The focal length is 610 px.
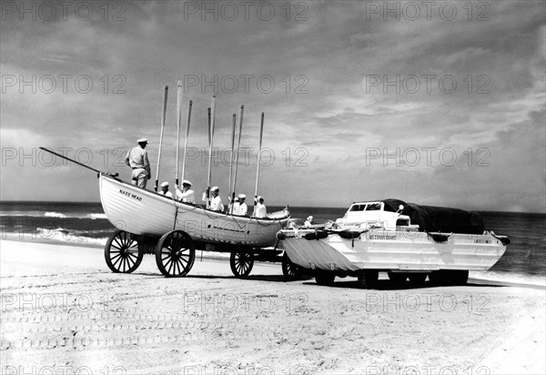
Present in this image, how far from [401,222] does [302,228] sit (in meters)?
2.52

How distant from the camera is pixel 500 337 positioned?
9.65 metres

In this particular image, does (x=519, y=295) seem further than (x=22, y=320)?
Yes

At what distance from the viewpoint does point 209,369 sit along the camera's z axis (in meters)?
7.27

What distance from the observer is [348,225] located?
1516cm

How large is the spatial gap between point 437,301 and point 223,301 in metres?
4.73

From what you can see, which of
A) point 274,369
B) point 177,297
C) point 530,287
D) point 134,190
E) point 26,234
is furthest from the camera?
point 26,234

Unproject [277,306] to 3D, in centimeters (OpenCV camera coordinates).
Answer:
(8, 219, 1115)

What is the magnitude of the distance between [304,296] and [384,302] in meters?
1.70

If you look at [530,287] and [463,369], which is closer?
[463,369]

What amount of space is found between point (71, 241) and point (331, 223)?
3100 centimetres

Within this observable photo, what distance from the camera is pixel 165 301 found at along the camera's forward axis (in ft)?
35.9

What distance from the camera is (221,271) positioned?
67.7 feet

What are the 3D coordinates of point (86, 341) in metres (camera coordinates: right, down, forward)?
(-2.46, 2.04, 8.02)

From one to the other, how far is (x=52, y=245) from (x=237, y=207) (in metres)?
18.8

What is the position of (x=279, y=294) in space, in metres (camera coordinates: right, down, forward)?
(0.15, 2.28, 12.91)

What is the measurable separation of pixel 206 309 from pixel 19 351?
3.50m

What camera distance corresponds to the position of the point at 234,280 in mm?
15812

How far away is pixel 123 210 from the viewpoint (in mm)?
14469

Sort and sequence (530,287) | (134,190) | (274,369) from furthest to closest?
(530,287)
(134,190)
(274,369)

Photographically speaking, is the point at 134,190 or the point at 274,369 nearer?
the point at 274,369

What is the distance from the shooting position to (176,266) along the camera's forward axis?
15312 millimetres

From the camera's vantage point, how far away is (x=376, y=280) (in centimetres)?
1459
